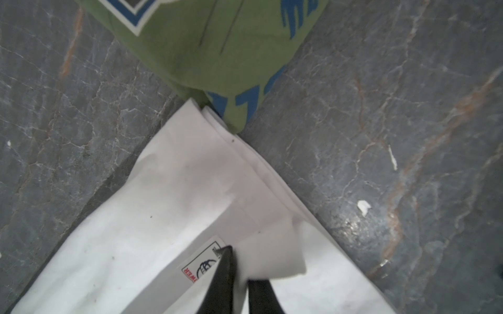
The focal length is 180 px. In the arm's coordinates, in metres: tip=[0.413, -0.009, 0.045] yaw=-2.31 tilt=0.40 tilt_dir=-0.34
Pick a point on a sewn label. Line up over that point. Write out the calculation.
Sewn label: pixel (201, 261)
Where the gripper would land: (245, 257)
Error right in the picture ≈ -0.038 m
Error up in the picture ≈ -0.024 m
Picture right, in the arm's axes = (cos(yaw), sin(yaw)) = (cos(-2.31), sin(-2.31)) = (-0.674, -0.739)
Picture up, in the arm's axes = (-sin(yaw), cos(yaw)) = (0.739, -0.674)
Move = error right × picture right + error up × picture up = -0.038 × (-0.674, -0.739) + (-0.024) × (0.739, -0.674) = (0.008, 0.044) m
Goal = tip + move = (0.413, -0.009) + (0.008, 0.044) = (0.421, 0.035) m
Length of the move = √(0.008² + 0.044²) = 0.045 m
Lined up before the move (within 0.02 m)? 0.045 ≥ 0.02, so no
